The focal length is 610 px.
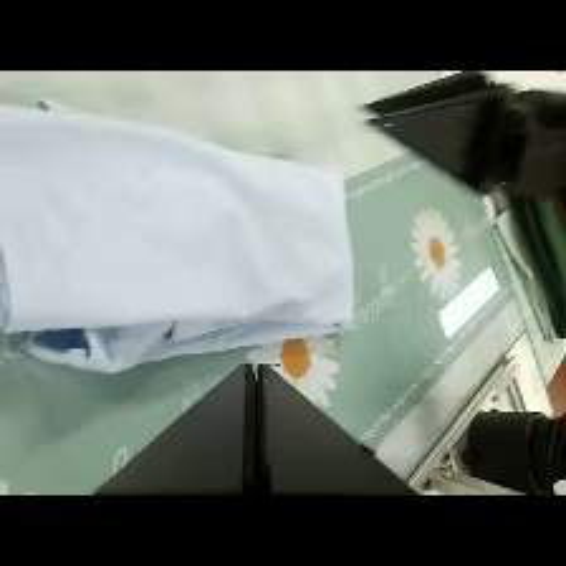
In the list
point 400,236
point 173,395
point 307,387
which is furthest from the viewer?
point 400,236

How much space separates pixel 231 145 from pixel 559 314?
0.684 metres

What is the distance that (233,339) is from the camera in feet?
1.549

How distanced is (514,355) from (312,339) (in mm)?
430

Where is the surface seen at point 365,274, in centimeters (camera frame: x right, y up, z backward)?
(10.8, 2.0, -64.6)

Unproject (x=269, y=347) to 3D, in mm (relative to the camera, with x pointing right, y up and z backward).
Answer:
(5, -47, -525)

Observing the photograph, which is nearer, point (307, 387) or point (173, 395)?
point (173, 395)

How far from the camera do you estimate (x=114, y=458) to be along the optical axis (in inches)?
15.96

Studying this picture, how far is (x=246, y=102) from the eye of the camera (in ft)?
1.826

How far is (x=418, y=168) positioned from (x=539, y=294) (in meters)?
0.347

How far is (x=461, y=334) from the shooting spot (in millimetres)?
770

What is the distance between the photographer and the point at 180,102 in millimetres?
500

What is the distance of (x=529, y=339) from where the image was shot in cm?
91.8

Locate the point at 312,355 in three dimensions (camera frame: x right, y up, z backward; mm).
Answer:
(45, -58, -563)

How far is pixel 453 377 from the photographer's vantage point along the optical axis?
73.8 cm

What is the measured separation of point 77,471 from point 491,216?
2.361 ft

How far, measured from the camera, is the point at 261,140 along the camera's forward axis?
562 millimetres

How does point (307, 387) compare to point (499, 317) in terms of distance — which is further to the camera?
point (499, 317)

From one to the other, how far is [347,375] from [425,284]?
0.650 ft

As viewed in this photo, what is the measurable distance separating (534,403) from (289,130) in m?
0.575

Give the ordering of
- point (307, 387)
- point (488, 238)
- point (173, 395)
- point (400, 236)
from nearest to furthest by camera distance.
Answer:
point (173, 395)
point (307, 387)
point (400, 236)
point (488, 238)

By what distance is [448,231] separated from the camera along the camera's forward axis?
793 millimetres

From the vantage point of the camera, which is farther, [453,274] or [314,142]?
[453,274]
